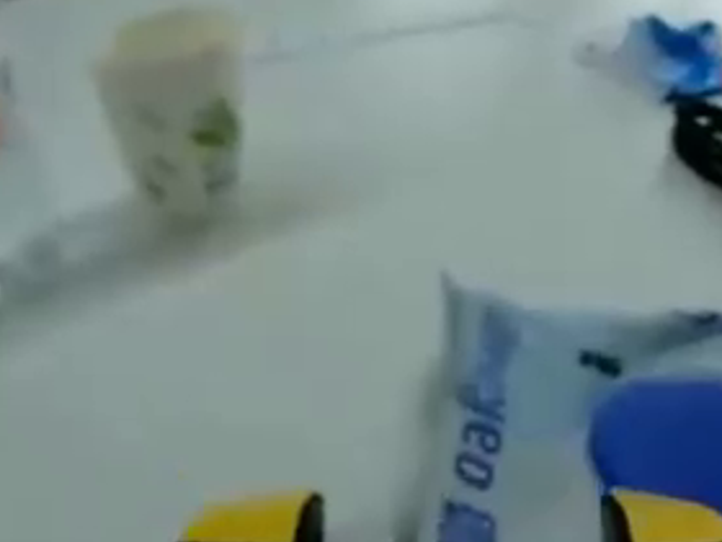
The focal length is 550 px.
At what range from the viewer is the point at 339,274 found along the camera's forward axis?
206mm

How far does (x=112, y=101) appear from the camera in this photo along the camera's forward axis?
0.190 meters

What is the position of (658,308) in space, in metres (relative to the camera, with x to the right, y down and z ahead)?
(0.113, 0.015, 0.187)

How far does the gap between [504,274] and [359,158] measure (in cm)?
10.0

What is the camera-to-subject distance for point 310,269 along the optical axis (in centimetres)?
20.8

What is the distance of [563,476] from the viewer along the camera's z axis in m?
0.131

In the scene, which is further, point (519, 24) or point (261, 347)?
point (519, 24)

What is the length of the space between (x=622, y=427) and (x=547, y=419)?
0.075 ft

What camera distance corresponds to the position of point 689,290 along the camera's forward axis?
0.193 m

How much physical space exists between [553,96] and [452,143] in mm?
99

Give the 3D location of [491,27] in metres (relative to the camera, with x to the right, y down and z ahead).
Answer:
(0.106, -0.211, 0.429)

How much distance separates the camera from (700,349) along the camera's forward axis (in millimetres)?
163

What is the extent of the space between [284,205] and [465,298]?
106mm

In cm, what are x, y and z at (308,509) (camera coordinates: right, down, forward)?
(-1.2, 4.6, 9.9)

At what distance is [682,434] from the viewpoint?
136 millimetres

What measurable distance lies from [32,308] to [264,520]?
0.508 feet

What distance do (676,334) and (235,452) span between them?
15.1cm

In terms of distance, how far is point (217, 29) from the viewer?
0.689ft

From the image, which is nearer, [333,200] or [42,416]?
[42,416]

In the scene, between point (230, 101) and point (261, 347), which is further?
point (230, 101)

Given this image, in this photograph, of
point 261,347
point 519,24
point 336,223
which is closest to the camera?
point 261,347

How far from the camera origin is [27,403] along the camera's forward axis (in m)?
0.162

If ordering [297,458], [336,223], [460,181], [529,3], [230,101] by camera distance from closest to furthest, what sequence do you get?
[297,458] < [230,101] < [336,223] < [460,181] < [529,3]
